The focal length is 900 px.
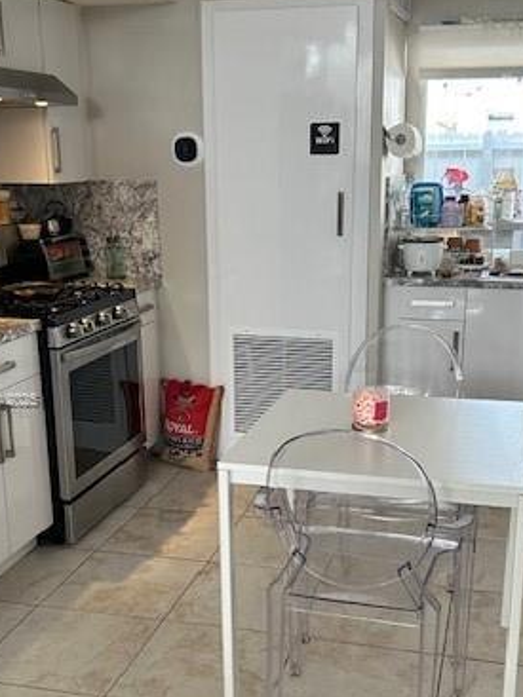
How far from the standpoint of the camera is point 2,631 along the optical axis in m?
2.89

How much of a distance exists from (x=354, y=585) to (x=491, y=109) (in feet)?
10.6

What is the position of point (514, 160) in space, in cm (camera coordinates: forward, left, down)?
(468, -130, -96)

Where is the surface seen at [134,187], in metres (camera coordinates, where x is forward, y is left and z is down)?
(4.38, 0.61, -0.77)

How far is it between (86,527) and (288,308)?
1.39 metres

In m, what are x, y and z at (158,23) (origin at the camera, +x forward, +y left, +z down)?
(4.19, 0.46, -1.47)

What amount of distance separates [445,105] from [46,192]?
2075mm

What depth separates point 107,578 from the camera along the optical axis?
3.25 meters

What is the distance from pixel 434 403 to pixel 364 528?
453mm

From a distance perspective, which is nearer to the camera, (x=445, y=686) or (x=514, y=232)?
(x=445, y=686)

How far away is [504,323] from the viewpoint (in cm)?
420

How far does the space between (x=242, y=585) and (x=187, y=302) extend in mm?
1675

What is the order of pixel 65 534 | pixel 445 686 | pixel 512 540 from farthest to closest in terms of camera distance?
pixel 65 534 > pixel 445 686 > pixel 512 540

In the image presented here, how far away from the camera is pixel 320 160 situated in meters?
4.07

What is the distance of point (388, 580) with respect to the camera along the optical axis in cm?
222

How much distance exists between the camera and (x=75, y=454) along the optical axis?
3.50 meters

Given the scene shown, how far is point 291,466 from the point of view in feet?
7.02

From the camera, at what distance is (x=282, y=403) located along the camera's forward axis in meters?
2.71

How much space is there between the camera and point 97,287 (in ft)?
12.9

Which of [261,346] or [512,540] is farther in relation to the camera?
[261,346]

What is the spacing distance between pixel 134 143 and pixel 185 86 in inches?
14.5

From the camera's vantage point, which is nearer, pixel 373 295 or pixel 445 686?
pixel 445 686

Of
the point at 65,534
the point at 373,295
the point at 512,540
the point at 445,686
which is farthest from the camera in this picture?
the point at 373,295
